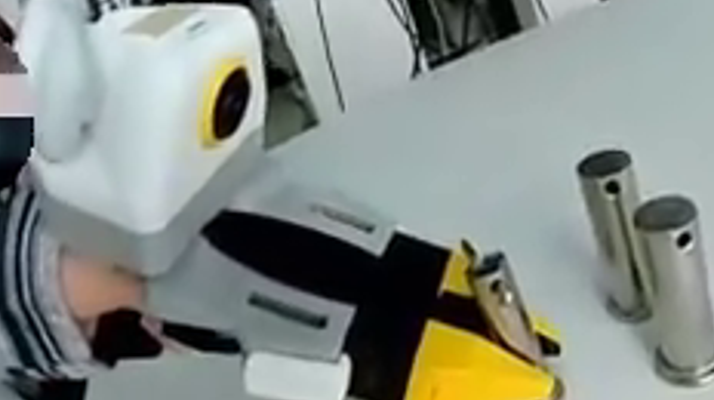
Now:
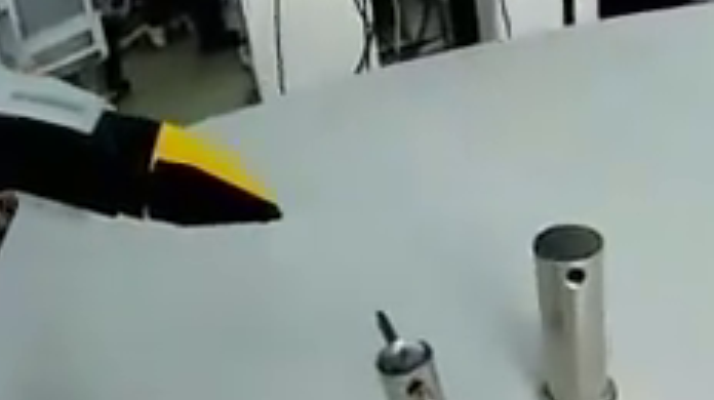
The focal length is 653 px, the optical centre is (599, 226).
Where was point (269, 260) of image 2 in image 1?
hidden
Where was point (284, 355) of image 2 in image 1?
hidden
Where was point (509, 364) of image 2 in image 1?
[584, 294]
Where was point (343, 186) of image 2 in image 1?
[419, 178]
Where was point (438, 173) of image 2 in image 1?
[502, 152]
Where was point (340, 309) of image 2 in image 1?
hidden
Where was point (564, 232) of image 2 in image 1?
[607, 166]
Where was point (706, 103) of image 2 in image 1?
out of view
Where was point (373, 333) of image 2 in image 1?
hidden
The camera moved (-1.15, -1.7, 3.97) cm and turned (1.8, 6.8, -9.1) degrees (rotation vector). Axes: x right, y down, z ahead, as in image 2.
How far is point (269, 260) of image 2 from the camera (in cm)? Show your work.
Same point in image 1: hidden, so can't triangulate
Depth by eye ≈ 29.4 cm
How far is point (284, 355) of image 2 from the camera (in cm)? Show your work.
Same point in image 1: hidden, so can't triangulate
Depth by eye ≈ 23.7 cm
